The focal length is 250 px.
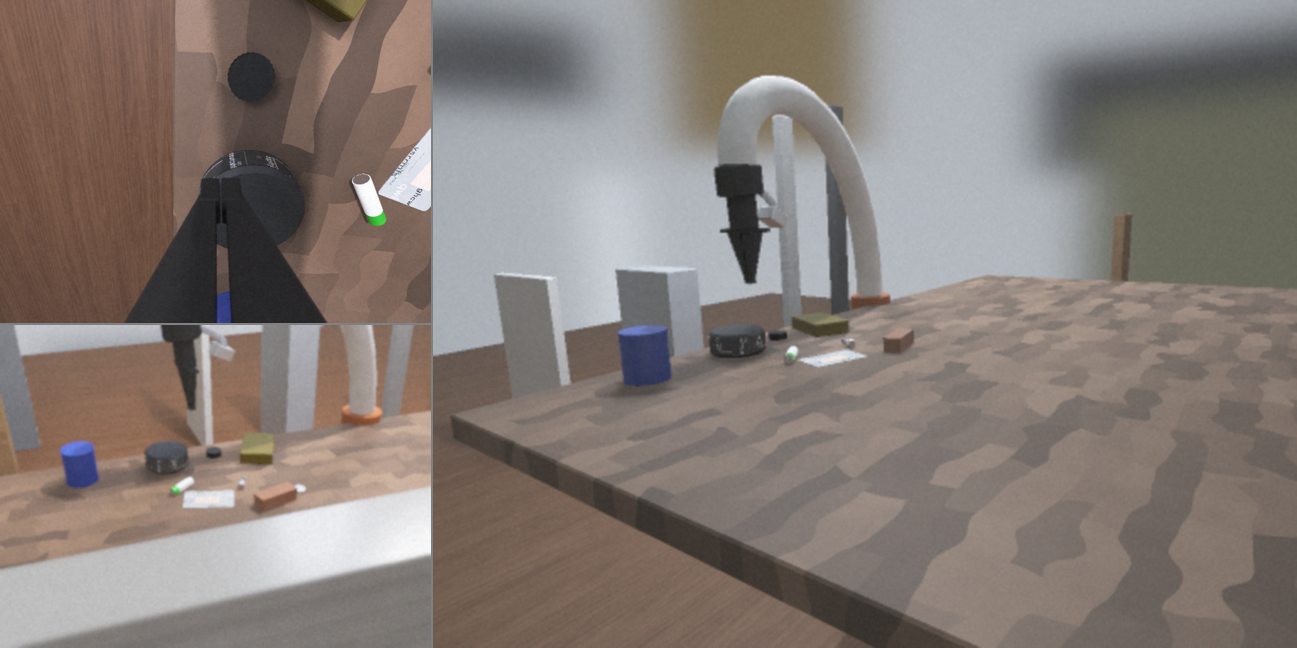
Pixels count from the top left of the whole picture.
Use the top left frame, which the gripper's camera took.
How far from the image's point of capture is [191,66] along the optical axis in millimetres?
177

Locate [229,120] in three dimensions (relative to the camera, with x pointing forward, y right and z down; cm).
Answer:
(19.4, 1.1, -3.2)

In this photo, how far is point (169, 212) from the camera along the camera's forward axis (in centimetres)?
120.1

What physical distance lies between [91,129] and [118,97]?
7.43 inches

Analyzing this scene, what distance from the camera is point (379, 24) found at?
16.3 centimetres

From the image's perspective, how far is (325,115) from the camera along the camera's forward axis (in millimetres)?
191

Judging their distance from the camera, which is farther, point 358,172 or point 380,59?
point 358,172

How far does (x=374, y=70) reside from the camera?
176 millimetres

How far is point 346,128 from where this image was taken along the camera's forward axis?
0.641ft

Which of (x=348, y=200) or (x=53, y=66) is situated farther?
(x=53, y=66)

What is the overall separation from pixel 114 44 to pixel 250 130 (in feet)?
2.859

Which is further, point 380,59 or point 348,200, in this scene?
point 348,200

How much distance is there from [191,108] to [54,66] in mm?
972

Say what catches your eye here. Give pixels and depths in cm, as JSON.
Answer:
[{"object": "can", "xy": [262, 192], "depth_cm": 18.2}, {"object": "cap", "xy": [251, 77], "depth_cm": 16.8}, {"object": "battery", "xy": [369, 199], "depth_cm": 20.8}]

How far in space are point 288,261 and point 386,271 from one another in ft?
0.352

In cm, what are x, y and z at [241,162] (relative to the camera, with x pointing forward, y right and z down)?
(18.2, 1.9, 0.1)

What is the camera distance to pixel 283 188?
0.180m

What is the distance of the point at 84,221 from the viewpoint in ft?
4.054
